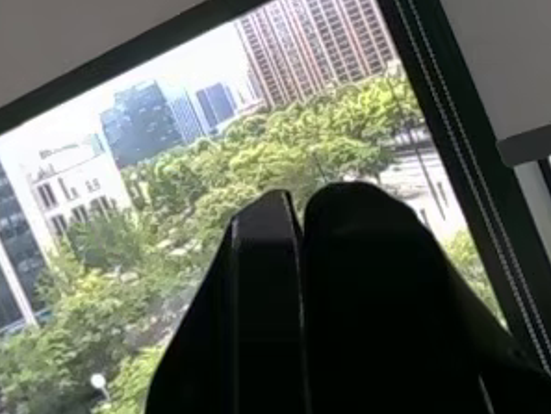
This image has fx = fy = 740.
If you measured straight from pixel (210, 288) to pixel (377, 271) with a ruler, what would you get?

0.7 inches

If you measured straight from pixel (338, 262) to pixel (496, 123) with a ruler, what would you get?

24.1 inches

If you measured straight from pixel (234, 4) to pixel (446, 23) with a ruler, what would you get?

7.5 inches

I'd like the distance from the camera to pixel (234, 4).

25.9 inches

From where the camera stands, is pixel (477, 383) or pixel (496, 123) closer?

pixel (477, 383)

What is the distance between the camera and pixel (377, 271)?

2.9 inches

